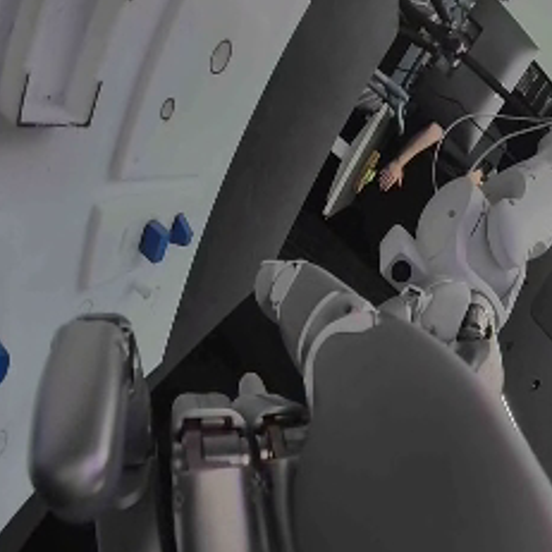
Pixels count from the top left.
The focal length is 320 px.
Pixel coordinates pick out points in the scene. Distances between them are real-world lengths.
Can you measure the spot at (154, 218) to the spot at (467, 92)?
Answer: Around 1635 millimetres.
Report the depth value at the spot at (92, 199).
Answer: Around 186 millimetres.
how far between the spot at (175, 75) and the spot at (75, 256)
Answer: Around 108 millimetres.
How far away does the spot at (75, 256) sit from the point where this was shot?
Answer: Around 192 millimetres.
